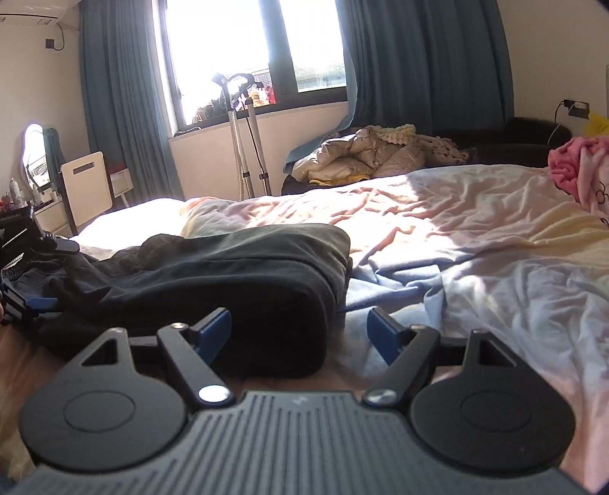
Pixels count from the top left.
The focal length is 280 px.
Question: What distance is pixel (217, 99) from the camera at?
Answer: 1.812 meters.

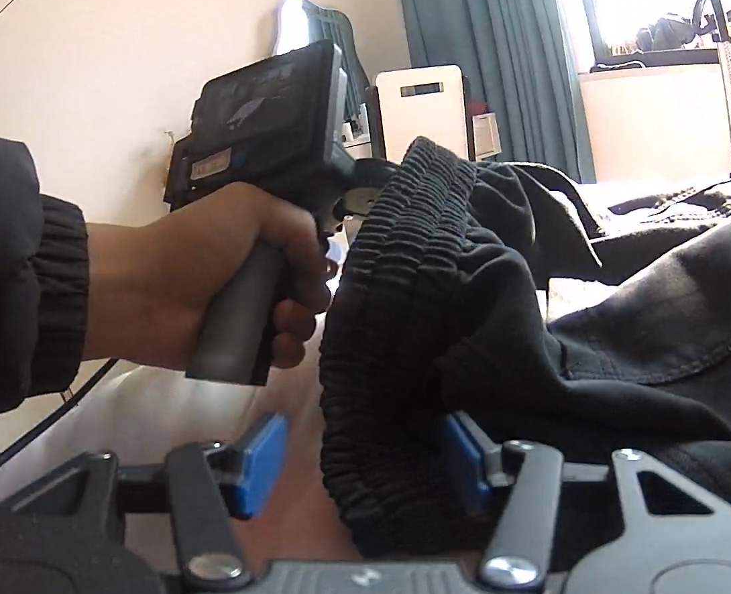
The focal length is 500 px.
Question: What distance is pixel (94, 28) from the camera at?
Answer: 1.087 meters.

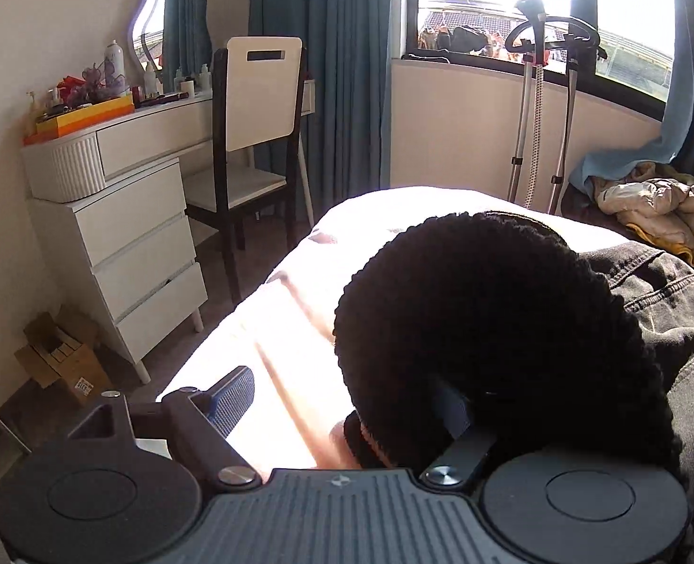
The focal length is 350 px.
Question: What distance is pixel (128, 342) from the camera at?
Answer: 0.837 meters.

